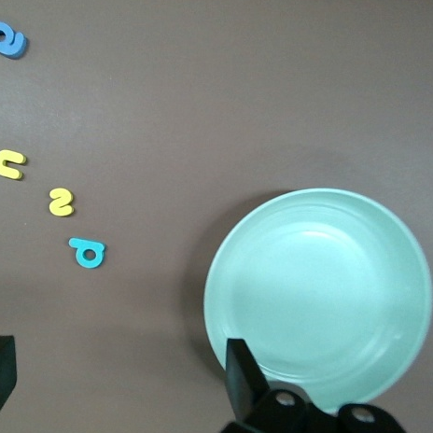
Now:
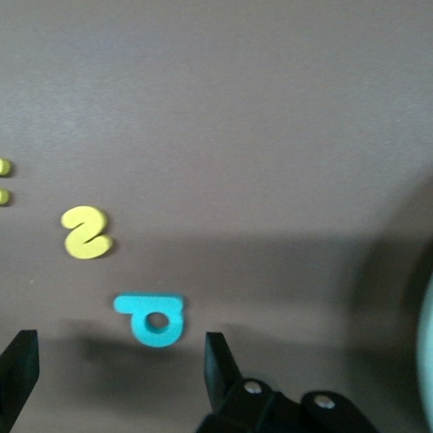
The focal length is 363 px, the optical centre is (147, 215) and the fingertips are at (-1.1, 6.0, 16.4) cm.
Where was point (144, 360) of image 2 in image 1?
[79, 273]
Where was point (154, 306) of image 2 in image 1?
[89, 246]
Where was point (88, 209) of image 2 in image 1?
[64, 190]
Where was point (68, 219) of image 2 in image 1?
[53, 194]
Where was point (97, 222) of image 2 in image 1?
[68, 198]
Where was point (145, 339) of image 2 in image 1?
[81, 262]
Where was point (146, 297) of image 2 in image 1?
[86, 240]
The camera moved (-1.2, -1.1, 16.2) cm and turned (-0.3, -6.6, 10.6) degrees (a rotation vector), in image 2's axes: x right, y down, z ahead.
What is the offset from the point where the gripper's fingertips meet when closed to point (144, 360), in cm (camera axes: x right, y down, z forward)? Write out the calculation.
In image 1: (79, 273)
Lens distortion: small
With the camera's turn undone = (79, 273) rotated by (0.3, 6.6, -10.6) degrees = (133, 278)
Disparity in y = 278 - 360 = -82 px
Pixels from centre = 278 - 215 = 63 px
Depth = (focal length * move down - pixels from centre * move ahead) / disparity = (363 * (-1.1) - 63 * 16.2) / (-82) = (-399.3 - 1020.6) / (-82) = -1419.9 / (-82) = 17.3 cm
Right of the camera = (x - centre x) * depth / focal length = (144 - 147) * 17.3 / 363 = -0.1 cm
Down from the camera = (y - centre y) * depth / focal length = (360 - 215) * 17.3 / 363 = 6.9 cm
From the fingertips = (right, down, depth) - fingertips = (-0.1, 6.9, 17.3) - (-1.1, 6.0, 16.4) = (1.0, 0.9, 0.9) cm
Between the fingers? maybe
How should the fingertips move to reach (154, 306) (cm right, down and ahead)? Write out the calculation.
In image 1: (89, 246)
Lens distortion: small
With the camera's turn undone = (89, 246) rotated by (0.3, 6.6, -10.6) degrees = (137, 250)
Disparity in y = 250 - 306 = -56 px
Pixels from centre = 250 - 215 = 35 px
Depth = (focal length * move down - pixels from centre * move ahead) / disparity = (363 * (-1.1) - 35 * 16.2) / (-56) = (-399.3 - 567) / (-56) = -966.3 / (-56) = 17.3 cm
Right of the camera = (x - centre x) * depth / focal length = (154 - 147) * 17.3 / 363 = 0.3 cm
Down from the camera = (y - centre y) * depth / focal length = (306 - 215) * 17.3 / 363 = 4.3 cm
From the fingertips = (right, down, depth) - fingertips = (0.3, 4.3, 17.3) - (-1.1, 6.0, 16.4) = (1.4, -1.7, 0.9) cm
Between the fingers? maybe
